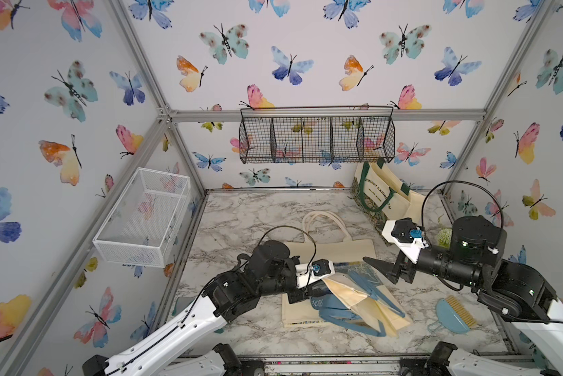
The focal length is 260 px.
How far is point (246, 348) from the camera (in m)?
0.804
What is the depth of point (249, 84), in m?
0.896
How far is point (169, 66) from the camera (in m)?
0.848
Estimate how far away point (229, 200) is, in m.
1.213
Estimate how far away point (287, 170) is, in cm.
119.0
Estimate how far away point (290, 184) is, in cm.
126.9
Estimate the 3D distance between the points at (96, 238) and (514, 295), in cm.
82.4
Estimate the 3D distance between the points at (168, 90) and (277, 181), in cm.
56.0
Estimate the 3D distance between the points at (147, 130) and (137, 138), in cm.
6.3
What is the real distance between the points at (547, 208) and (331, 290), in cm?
66.5
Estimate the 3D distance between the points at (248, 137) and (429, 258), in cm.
80.4
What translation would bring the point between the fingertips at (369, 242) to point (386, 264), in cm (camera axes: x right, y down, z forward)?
1.5, 3.5, -7.0
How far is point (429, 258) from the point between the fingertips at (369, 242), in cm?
12.6
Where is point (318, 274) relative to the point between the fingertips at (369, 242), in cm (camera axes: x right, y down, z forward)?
-11.1, 6.7, -1.4
